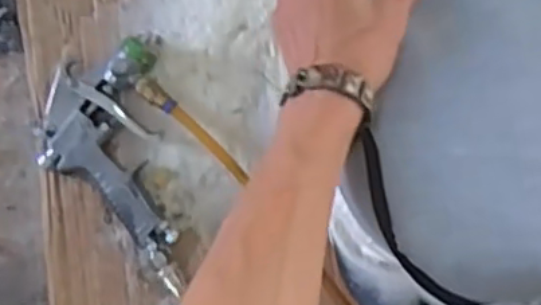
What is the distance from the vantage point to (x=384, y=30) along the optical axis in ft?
1.580

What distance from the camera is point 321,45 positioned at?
0.466m

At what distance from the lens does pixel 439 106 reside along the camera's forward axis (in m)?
0.474

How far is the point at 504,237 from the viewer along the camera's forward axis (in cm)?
44.2

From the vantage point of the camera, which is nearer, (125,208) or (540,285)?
(540,285)

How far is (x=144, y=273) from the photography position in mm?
617

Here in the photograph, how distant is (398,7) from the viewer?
489 millimetres

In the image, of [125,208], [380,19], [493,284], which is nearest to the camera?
[493,284]

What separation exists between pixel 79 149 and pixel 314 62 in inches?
9.54

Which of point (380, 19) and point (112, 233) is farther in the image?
point (112, 233)

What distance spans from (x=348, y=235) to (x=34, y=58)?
31.0 centimetres

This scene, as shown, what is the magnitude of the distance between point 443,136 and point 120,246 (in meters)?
0.296

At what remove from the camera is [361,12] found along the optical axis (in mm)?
475

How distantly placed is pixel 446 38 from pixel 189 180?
246mm

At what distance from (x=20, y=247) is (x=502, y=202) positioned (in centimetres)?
40.1

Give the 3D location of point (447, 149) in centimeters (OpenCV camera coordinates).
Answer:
(10.9, -0.2, 45.9)

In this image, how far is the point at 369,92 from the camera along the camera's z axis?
1.511 ft

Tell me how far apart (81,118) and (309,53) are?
0.234 meters

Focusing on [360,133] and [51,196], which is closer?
[360,133]

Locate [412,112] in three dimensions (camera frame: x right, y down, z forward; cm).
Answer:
(9.1, -2.6, 47.4)

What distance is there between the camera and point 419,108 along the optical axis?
0.475 m

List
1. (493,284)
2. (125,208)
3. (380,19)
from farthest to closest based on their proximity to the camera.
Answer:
1. (125,208)
2. (380,19)
3. (493,284)

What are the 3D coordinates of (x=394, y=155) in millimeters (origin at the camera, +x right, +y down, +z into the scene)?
(76, 2, 460)
